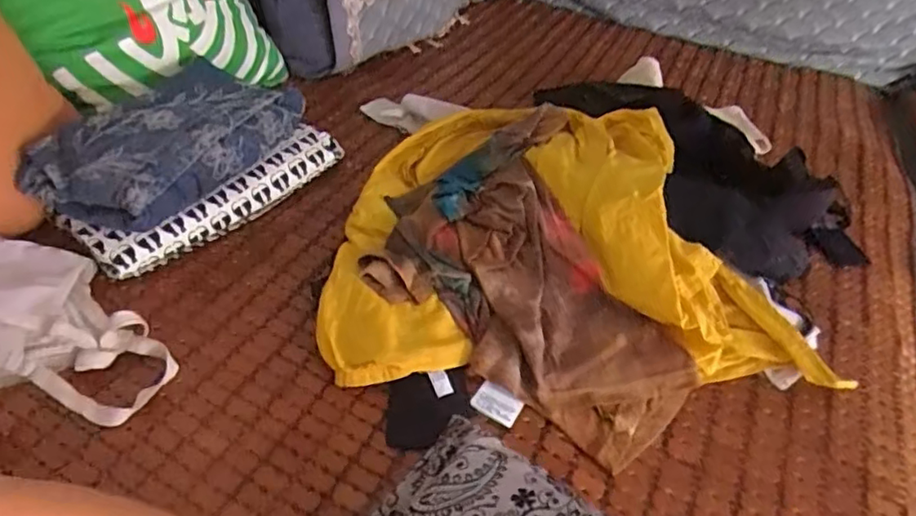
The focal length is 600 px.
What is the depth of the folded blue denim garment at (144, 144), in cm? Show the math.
Opposite edges: (50, 210), (295, 87)
True size ≈ 30.7 cm
Size in the image = √((295 - 50)² + (210 - 87)²) = 274 px
Distance from the camera = focal length × true size / size in the image = 600 × 30.7 / 274 = 67.2 cm
